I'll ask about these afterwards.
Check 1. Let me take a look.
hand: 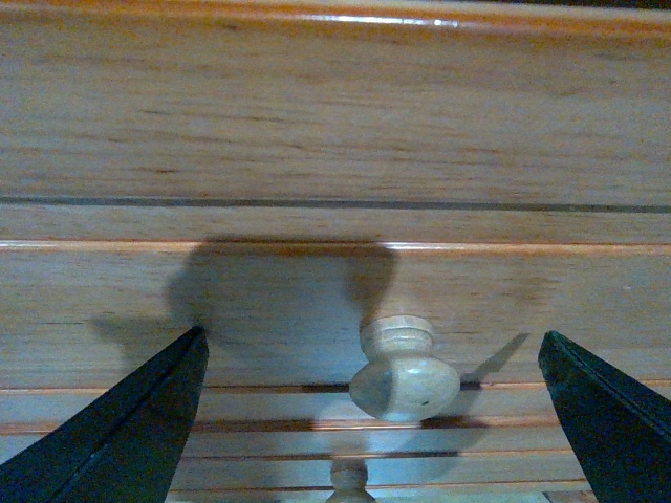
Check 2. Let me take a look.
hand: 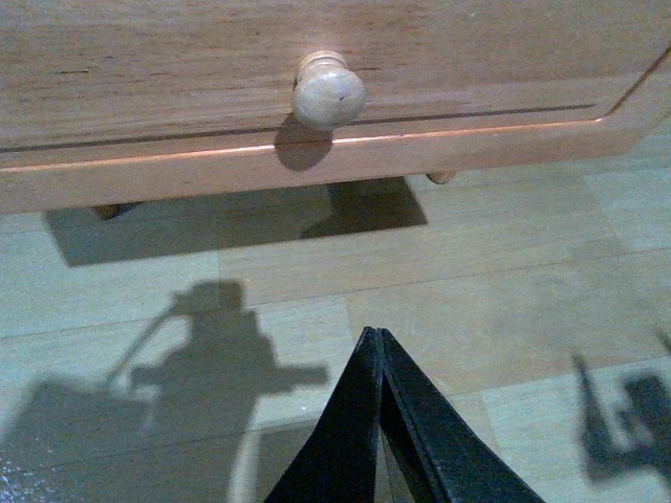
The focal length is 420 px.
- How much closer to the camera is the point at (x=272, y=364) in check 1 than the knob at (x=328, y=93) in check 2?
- 2.6 centimeters
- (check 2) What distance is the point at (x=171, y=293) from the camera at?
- approx. 47.7 centimeters
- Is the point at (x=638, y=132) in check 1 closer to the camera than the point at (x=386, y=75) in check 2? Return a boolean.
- true
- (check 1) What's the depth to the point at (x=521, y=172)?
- approx. 6.8 centimeters
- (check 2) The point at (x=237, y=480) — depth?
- approx. 39.5 centimeters
